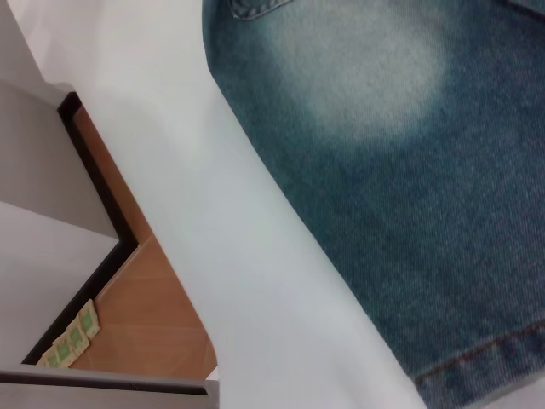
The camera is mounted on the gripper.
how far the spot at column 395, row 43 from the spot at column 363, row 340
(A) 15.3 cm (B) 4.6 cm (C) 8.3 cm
A
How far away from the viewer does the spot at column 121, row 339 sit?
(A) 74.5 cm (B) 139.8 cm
B
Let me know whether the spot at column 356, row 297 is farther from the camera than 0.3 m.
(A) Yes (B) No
B
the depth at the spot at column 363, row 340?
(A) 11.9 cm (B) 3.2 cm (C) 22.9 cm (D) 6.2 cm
C
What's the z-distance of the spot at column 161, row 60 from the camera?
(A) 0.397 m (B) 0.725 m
A
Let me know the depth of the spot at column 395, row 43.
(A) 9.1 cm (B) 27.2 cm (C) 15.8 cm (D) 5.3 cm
B
